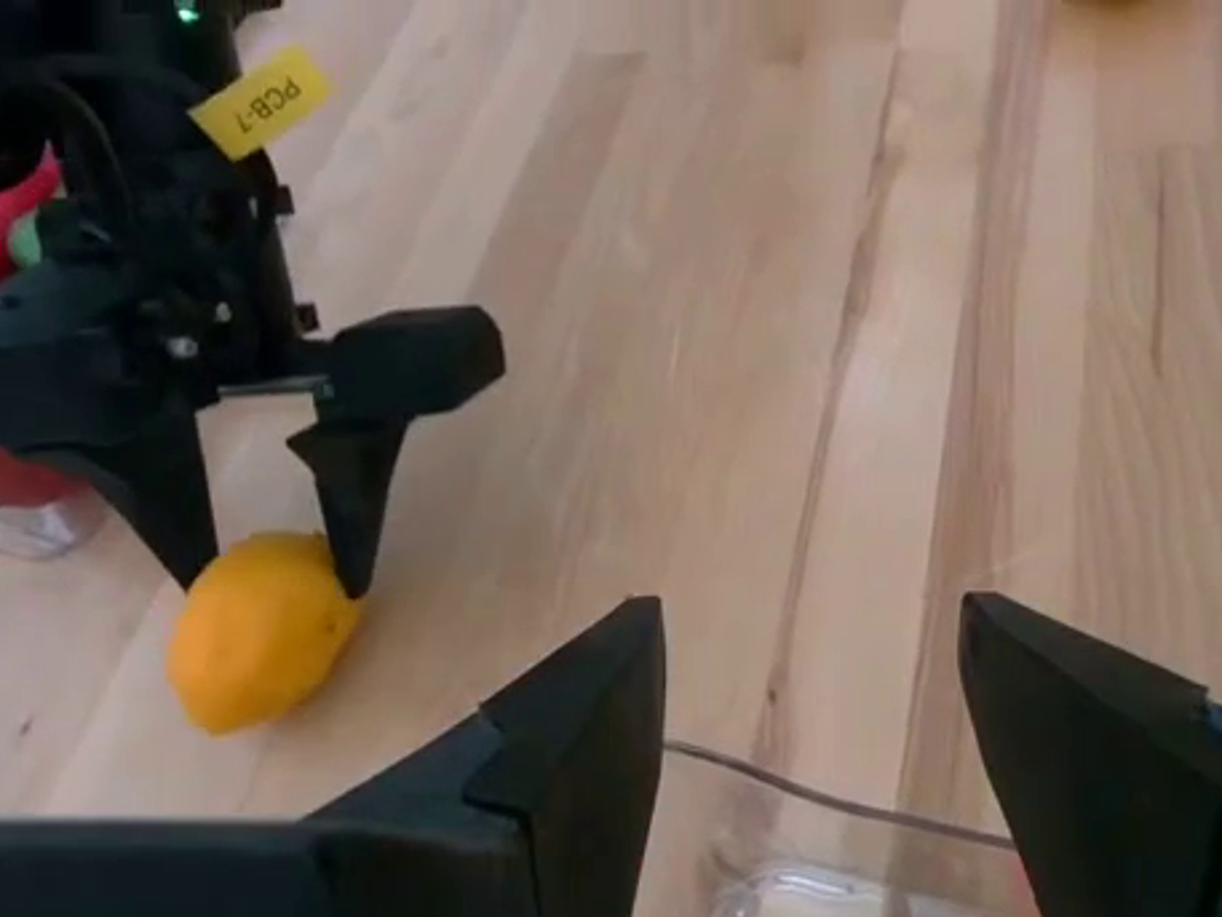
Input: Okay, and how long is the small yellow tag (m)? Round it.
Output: Probably 0.04 m.
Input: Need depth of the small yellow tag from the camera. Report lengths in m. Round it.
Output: 0.26 m from the camera.
